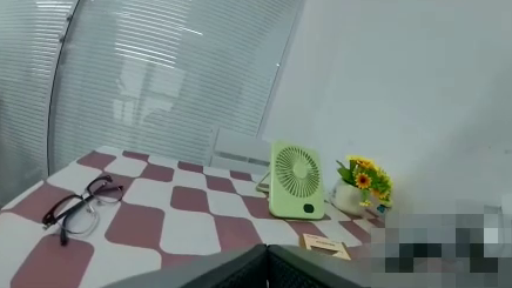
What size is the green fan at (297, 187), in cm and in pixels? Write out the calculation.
True size: about 15.3 cm
Edges: (297, 146), (297, 218)
Apparent size = 218 - 146 = 72 px
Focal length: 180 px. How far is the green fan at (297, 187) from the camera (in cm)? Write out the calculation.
Depth = focal length * true size / apparent size = 180 * 15.3 / 72 = 38.2 cm
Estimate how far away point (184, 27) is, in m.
0.64
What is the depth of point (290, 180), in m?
0.35
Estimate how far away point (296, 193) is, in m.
0.34
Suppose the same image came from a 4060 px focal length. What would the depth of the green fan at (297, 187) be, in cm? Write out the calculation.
Depth = focal length * true size / apparent size = 4060 * 15.3 / 72 = 862.8 cm
